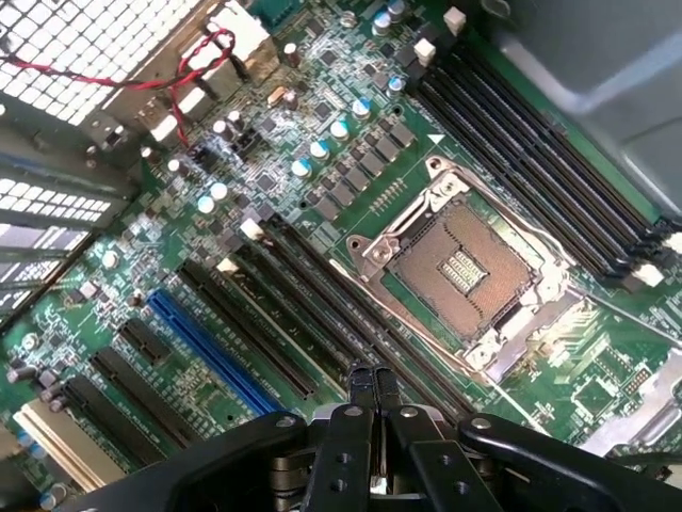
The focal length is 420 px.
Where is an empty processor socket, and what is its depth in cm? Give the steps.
Position in the image: (465, 262)
Opposite edges: (422, 230), (505, 313)
Span in pixels = sqrt((505 - 422)^2 + (313 - 230)^2) = 117 px
Real span ≈ 5.7 cm
Depth = focal length * real span / span in pixels = 420 * 5.7 / 117 = 20.5 cm
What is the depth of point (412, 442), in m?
0.095
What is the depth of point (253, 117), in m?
0.209
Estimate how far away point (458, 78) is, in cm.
20.2
